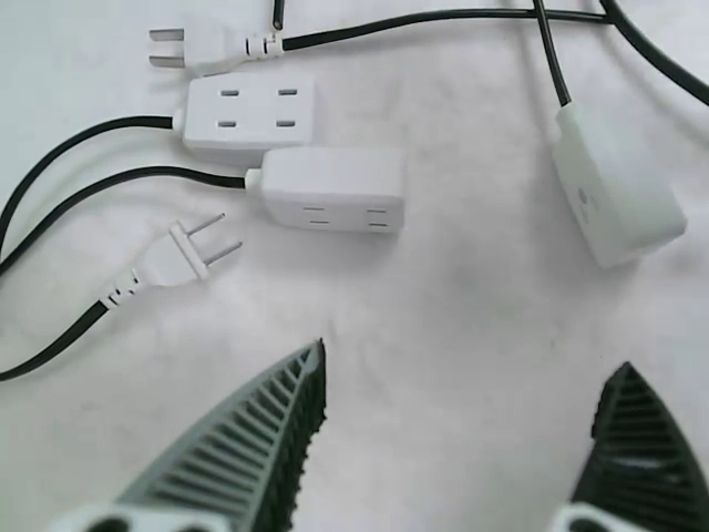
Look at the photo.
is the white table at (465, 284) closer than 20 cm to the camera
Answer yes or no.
Yes.
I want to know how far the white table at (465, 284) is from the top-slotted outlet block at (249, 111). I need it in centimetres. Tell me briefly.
Estimated: 9 cm.
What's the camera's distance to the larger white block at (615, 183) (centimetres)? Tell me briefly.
Close to 15 cm.
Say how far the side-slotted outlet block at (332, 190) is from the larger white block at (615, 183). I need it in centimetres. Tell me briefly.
8 cm or so.
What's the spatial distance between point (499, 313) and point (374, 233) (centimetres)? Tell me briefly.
Around 5 cm.
